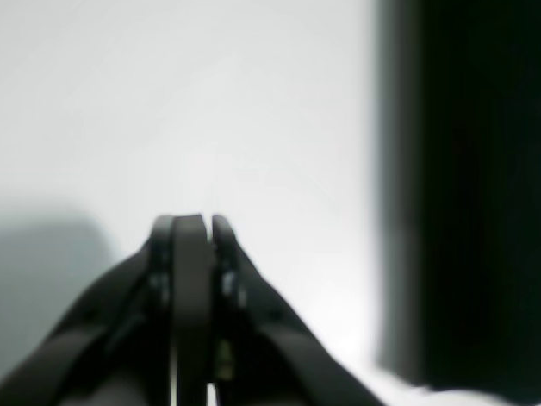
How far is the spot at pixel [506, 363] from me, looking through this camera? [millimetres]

Around 180 mm.

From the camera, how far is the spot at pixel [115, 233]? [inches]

Around 5.5 in.

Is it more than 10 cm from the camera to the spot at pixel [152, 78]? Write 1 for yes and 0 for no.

1

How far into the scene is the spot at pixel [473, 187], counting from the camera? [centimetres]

Around 18.7 cm.

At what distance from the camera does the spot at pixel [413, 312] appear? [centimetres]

Around 17.1 cm.

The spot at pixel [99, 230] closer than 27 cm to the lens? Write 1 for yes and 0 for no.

1

